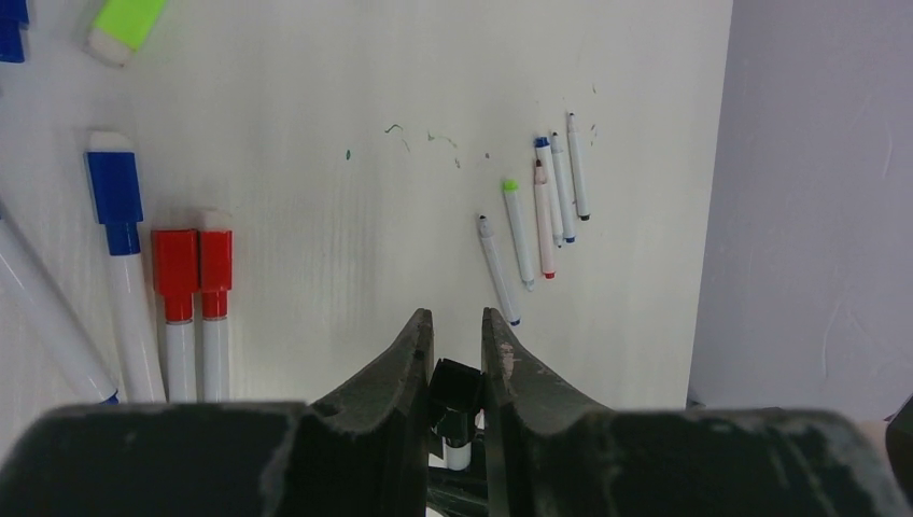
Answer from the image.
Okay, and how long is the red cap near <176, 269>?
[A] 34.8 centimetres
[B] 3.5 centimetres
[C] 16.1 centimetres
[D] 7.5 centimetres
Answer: B
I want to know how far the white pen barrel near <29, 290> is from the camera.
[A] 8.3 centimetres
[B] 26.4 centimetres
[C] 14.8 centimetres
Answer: C
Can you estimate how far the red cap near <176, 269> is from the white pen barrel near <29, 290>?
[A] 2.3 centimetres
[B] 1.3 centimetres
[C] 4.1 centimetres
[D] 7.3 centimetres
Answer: C
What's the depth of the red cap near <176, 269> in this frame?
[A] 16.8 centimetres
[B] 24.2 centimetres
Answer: A
